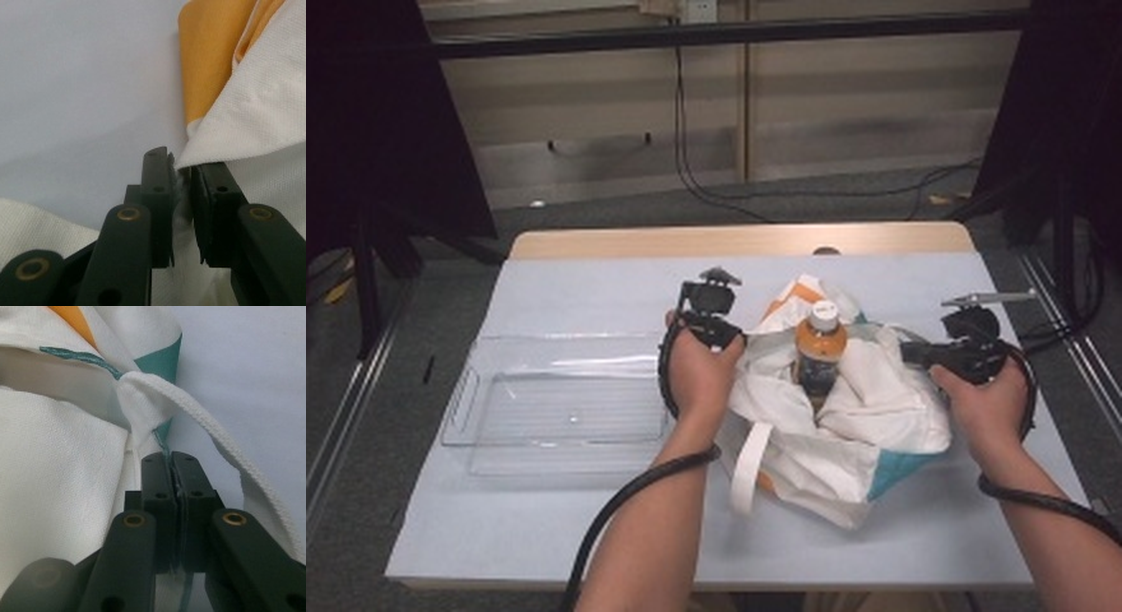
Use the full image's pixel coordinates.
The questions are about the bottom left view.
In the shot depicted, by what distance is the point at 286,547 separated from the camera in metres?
0.07

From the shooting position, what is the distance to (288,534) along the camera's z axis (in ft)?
0.23

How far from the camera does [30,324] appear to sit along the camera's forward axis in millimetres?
121

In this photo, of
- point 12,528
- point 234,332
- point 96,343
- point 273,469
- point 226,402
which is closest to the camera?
point 12,528

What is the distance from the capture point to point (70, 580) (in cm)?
5.4

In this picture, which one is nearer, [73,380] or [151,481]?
[151,481]

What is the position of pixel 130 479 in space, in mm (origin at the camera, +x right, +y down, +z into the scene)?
(-9, 9, 115)

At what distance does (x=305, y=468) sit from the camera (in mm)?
148

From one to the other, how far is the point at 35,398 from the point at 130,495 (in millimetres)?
61

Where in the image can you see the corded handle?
(235, 449)

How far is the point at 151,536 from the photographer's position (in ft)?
0.21

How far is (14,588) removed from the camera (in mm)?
52

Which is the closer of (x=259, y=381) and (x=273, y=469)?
(x=273, y=469)

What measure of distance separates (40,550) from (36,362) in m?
0.08

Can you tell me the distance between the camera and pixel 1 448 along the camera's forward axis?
4.26 inches

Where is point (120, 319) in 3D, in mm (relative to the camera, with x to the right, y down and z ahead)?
(-19, -81, 160)

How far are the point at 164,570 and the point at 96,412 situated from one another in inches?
3.07

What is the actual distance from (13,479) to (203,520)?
0.07 m
